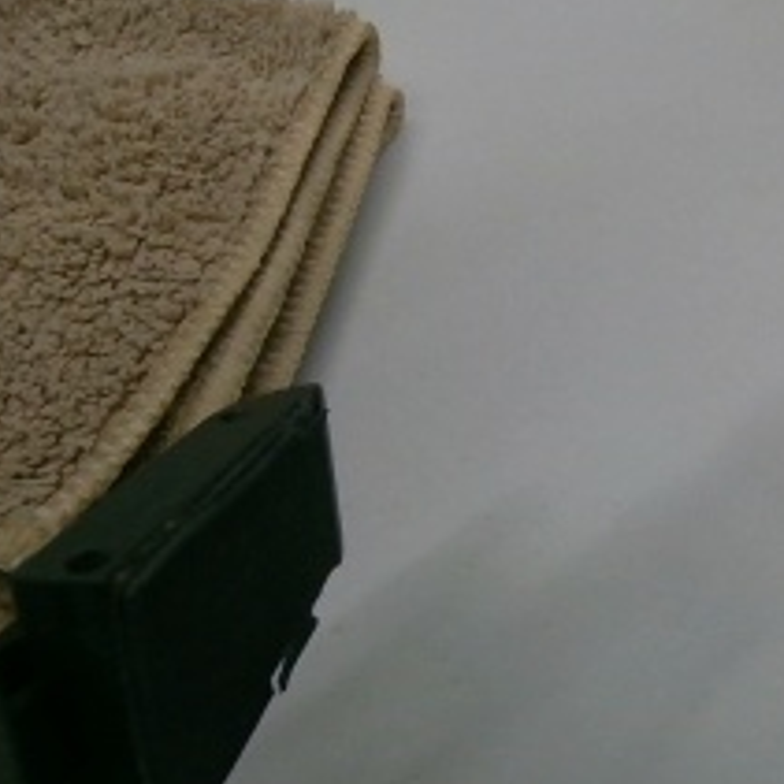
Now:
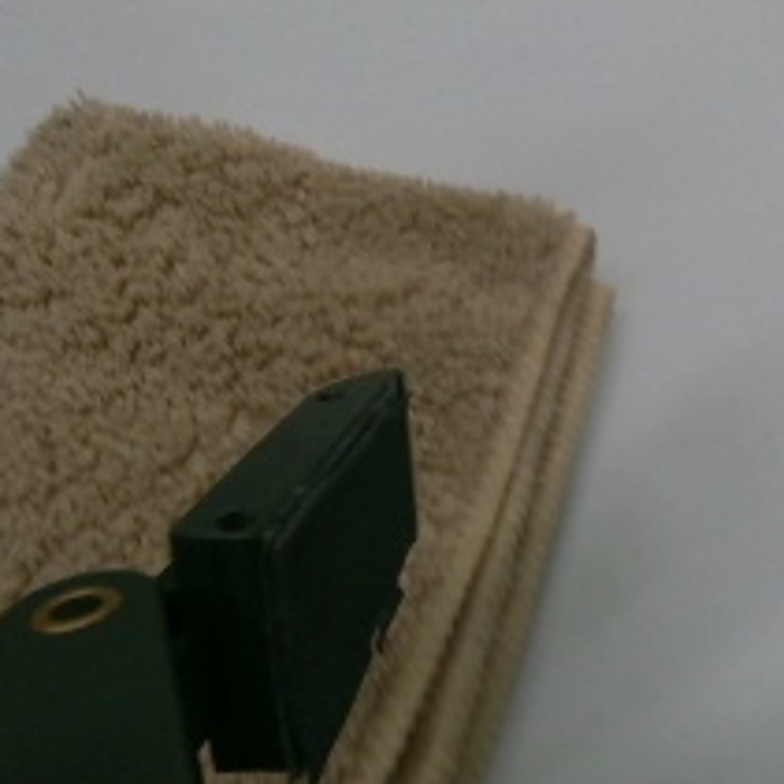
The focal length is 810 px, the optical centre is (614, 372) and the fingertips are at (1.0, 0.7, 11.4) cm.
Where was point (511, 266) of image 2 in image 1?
[289, 53]
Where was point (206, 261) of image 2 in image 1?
out of view
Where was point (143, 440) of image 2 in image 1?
out of view
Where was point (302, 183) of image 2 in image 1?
out of view
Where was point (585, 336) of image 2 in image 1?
[367, 122]
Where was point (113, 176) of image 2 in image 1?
out of view
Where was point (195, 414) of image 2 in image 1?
out of view
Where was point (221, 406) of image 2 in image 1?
out of view
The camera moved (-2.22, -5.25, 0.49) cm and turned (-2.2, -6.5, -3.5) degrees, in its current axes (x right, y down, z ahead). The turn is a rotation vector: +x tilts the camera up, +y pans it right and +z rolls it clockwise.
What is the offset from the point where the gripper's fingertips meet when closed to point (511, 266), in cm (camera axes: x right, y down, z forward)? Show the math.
Same point in image 1: (289, 53)
Lens distortion: small
Corrected for the turn = (289, 53) rotated by (2.2, 6.5, 3.5) degrees = (407, 13)
Disparity in y = 13 − 266 = -253 px
Pixels from centre = 13 − 372 = -359 px
Depth = (focal length × move down − pixels from centre × move ahead) / disparity = (810 × (-5.25) − (-359) × 0.49) / (-253) = (-4252.5 − (-175.91)) / (-253) = -4076.59 / (-253) = 16.1 cm
Right of the camera = (x − centre x) × depth / focal length = (511 − 614) × 16.1 / 810 = -2.0 cm
Down from the camera = (y − centre y) × depth / focal length = (266 − 372) × 16.1 / 810 = -2.1 cm
From the fingertips = (right, down, depth) − fingertips = (-2.0, -2.1, 16.1) − (1.0, 0.7, 11.4) = (-3.0, -2.8, 4.7) cm
If I closed now, would that point be between the fingertips? no
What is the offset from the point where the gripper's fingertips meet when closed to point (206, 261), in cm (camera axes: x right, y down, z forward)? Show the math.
Same point in image 1: out of view, so can't triangulate
Depth by eye ≈ 15.9 cm
Right of the camera = (x − centre x) × depth / focal length = (206 − 614) × 15.9 / 810 = -8.0 cm
Down from the camera = (y − centre y) × depth / focal length = (261 − 372) × 15.9 / 810 = -2.2 cm
From the fingertips = (right, down, depth) − fingertips = (-8.0, -2.2, 15.9) − (1.0, 0.7, 11.4) = (-9.0, -2.9, 4.5) cm
If I closed now, would that point be between the fingertips? no
